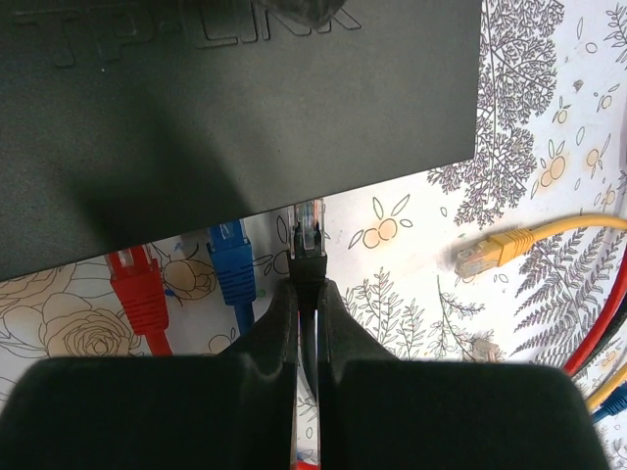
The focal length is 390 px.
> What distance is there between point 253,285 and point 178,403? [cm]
9.9 centimeters
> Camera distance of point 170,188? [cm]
9.9 centimeters
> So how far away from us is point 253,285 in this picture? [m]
0.130 meters
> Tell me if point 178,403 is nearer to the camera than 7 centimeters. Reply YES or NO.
YES
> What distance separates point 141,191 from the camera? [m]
0.097 meters
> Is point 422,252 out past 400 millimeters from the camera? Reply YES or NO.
NO
